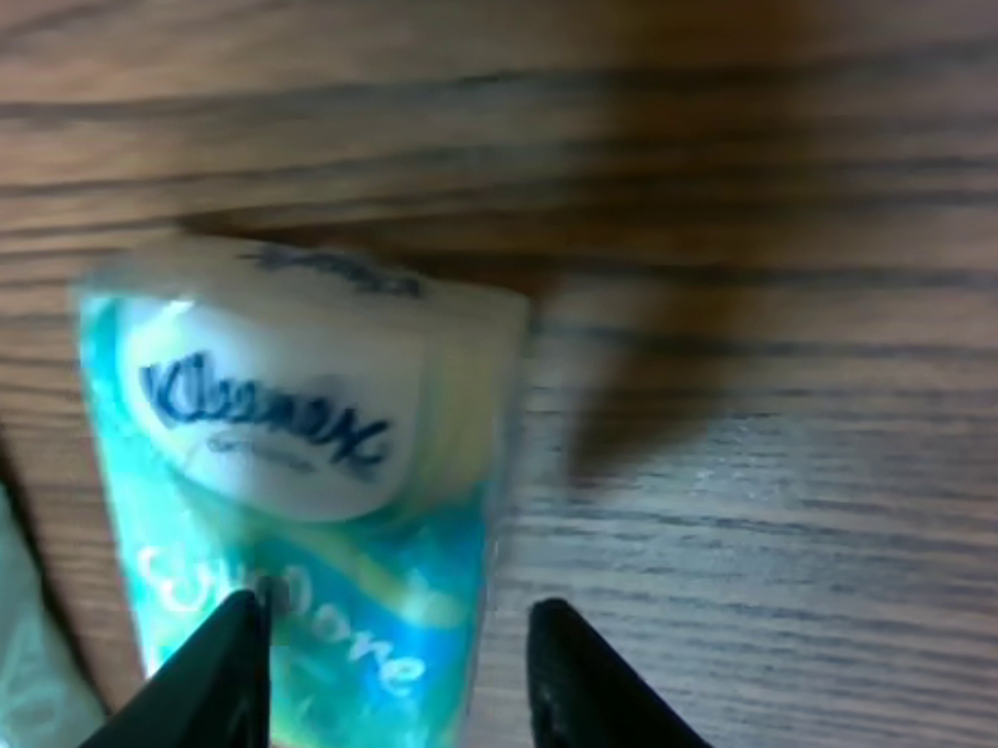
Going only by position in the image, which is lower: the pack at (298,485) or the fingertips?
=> the fingertips
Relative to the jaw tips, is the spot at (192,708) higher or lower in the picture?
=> lower
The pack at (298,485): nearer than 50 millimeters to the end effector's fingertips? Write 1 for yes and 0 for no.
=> 1
